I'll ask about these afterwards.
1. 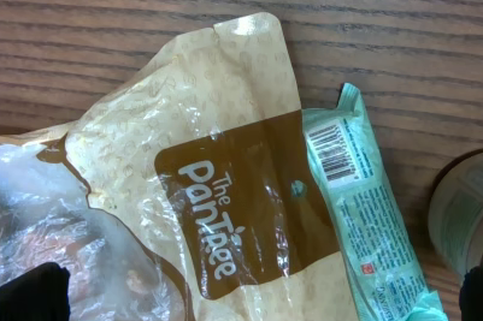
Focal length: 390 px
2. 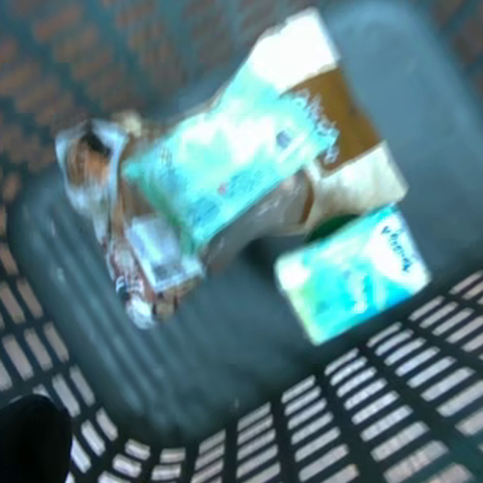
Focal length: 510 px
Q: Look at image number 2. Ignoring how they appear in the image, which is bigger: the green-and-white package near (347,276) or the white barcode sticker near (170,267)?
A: the green-and-white package
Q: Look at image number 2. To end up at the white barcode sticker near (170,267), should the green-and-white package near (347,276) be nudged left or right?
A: left
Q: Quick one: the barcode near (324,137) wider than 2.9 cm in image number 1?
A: no
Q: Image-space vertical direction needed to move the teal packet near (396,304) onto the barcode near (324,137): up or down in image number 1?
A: up
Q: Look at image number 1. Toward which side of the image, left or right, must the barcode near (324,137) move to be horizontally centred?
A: left
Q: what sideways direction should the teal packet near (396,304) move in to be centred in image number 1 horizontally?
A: left
